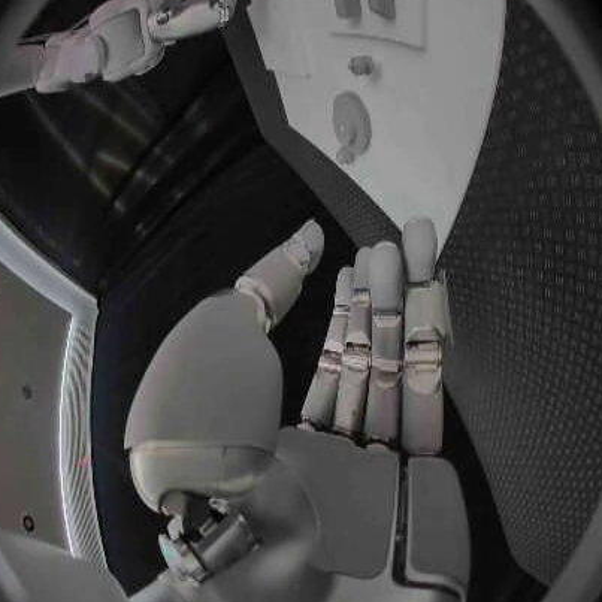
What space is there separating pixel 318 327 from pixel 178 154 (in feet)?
4.157

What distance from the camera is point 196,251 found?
1.023 m

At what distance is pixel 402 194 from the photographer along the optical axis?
0.621 ft

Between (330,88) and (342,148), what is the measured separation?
0.209 feet

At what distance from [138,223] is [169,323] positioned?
2.865 ft

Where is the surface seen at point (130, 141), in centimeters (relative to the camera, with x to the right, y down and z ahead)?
(-101.5, -79.4, 81.1)

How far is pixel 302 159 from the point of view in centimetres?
41.1

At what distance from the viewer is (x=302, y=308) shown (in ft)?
2.363

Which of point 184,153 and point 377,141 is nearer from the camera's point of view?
point 377,141

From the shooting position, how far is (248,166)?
119.8cm

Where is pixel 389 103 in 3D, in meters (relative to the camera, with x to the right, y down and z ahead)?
(0.079, -0.140, 0.138)

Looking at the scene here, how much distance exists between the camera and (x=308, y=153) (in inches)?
14.30

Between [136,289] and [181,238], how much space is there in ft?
1.475

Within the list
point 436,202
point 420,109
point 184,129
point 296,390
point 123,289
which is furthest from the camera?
point 123,289

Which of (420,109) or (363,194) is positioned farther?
(363,194)

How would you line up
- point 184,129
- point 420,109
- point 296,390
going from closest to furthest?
point 420,109, point 296,390, point 184,129

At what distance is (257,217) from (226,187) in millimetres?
407

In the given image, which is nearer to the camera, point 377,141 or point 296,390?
point 377,141

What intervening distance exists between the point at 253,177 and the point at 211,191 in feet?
1.044

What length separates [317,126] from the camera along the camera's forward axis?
0.273 metres

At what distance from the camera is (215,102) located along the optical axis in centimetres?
94.6

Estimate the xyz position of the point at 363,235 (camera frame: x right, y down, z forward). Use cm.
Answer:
(10.6, -8.9, 32.5)

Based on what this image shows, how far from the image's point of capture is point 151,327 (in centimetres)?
92.5
